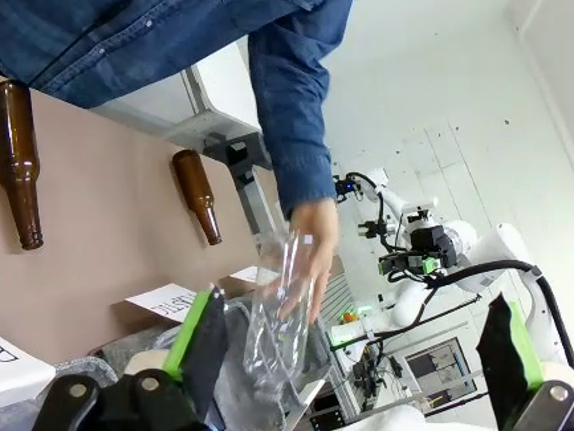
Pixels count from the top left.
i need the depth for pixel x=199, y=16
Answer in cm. 55.1 cm.
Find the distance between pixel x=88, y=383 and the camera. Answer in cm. 9.6 cm.
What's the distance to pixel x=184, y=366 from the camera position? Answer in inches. 4.3 in.
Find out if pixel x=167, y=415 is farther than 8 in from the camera No.
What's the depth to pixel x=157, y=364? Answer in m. 0.109 m.
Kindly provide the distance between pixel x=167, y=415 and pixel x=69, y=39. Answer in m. 0.575 m.
